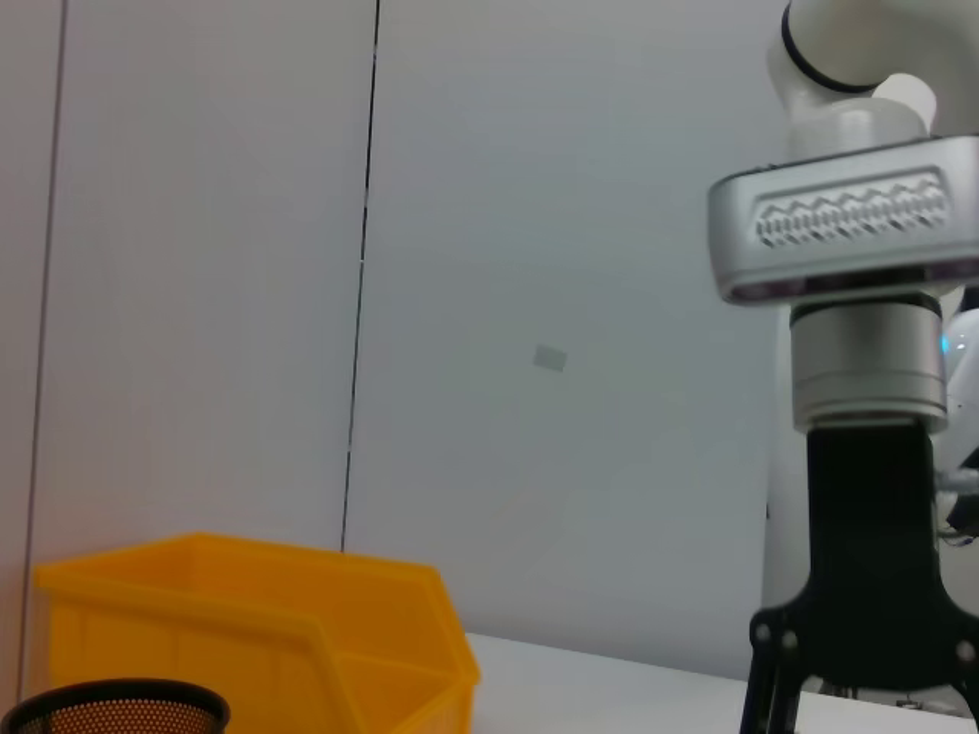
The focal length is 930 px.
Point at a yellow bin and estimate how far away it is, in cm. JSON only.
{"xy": [317, 641], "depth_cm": 44.7}
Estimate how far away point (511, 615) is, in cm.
88.5
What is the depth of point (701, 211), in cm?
84.8
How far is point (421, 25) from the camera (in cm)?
91.2
